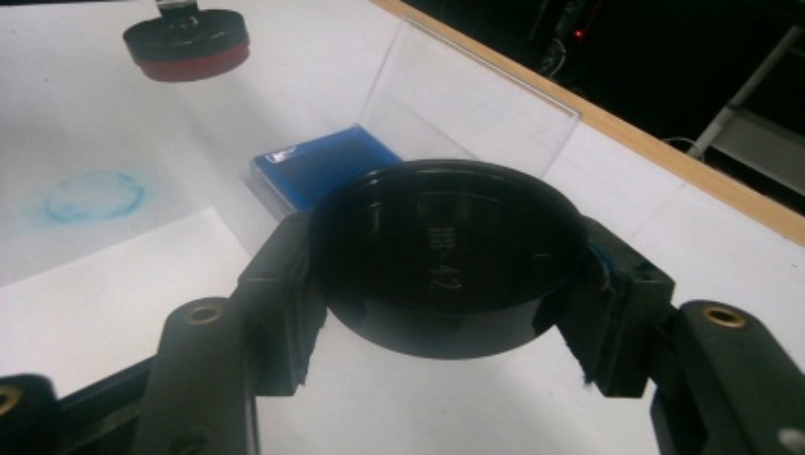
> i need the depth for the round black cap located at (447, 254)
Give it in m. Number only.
0.108
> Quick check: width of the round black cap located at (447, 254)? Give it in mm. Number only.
55
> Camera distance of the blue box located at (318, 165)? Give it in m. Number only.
0.267
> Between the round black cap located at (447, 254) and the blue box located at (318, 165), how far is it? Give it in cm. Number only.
17.8
